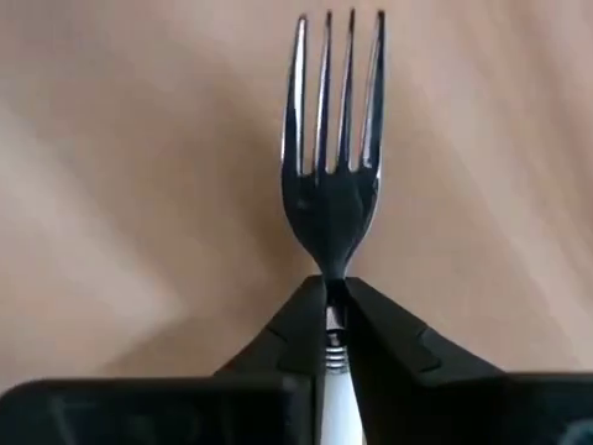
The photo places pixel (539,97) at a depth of 104 mm.
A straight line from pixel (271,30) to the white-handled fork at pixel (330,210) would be 47 mm long.
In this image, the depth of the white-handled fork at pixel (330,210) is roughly 100 mm.
